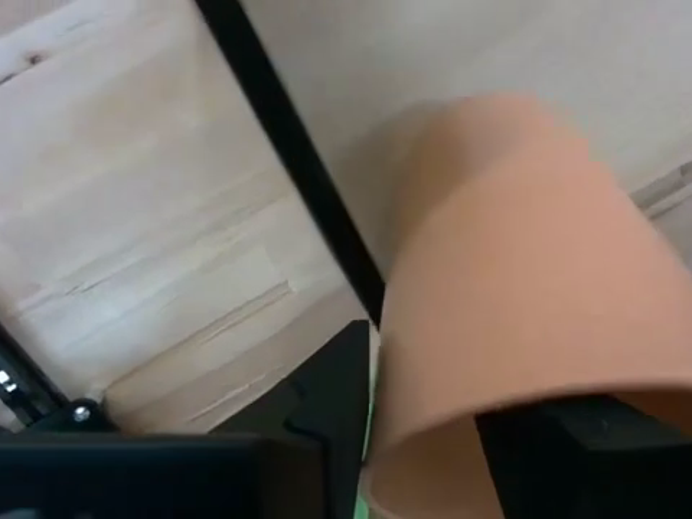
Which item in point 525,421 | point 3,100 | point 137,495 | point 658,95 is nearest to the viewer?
point 137,495

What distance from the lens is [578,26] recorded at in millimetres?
328

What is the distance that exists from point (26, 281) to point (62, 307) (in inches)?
1.03

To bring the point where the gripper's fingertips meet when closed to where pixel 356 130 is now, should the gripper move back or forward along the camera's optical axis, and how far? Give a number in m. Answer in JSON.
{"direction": "forward", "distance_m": 0.216}

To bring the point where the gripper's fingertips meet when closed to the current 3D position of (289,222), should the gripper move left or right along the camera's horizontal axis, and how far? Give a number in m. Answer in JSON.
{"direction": "left", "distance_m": 0.058}

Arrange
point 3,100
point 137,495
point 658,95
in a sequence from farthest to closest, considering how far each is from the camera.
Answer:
point 658,95, point 3,100, point 137,495

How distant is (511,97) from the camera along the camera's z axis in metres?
0.326

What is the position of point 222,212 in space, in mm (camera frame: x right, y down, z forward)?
(-83, -32, 324)

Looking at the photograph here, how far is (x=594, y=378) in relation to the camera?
2.48 inches

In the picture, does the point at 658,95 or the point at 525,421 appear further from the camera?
the point at 658,95

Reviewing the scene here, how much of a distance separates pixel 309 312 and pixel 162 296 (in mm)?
102

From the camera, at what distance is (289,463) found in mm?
42

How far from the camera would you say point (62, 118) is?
29.8 centimetres

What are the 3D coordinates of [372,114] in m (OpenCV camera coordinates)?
(0.019, -0.100, 0.323)

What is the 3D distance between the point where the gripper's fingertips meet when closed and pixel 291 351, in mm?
258

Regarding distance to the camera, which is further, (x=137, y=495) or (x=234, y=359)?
(x=234, y=359)

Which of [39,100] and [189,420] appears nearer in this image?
[39,100]

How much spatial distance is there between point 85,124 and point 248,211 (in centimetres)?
11.0

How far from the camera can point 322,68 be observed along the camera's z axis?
0.311 m

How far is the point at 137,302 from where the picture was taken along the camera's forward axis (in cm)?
33.0

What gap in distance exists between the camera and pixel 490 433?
8.5cm

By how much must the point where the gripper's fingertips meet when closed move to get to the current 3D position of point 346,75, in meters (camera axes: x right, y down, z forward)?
(-0.018, -0.143, 0.206)

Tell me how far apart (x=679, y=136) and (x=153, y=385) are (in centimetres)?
45.6

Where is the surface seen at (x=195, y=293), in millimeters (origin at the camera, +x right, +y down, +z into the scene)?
(-104, 24, 334)

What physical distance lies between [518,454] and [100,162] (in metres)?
0.311

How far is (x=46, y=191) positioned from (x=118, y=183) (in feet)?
0.139

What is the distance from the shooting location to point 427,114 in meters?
0.328
